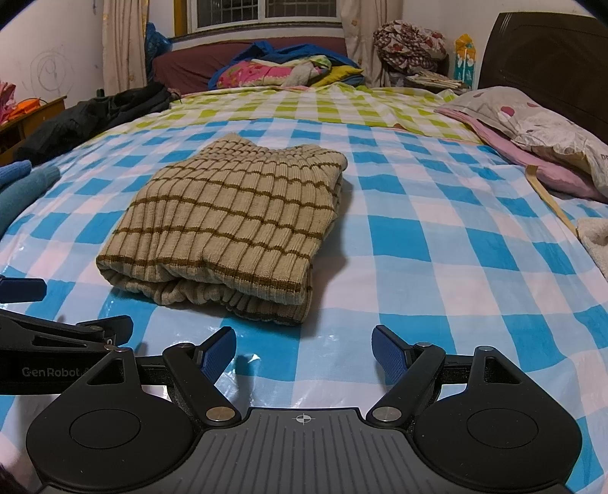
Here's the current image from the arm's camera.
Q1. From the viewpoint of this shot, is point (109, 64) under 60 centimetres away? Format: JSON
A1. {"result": false}

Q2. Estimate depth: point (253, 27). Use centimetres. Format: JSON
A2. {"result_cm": 165.5}

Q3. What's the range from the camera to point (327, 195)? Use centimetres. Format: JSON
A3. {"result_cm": 22.1}

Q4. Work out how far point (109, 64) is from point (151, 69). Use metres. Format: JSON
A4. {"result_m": 0.398}

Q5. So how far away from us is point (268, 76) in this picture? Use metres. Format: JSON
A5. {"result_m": 1.476}

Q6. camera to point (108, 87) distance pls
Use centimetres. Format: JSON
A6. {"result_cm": 159.4}

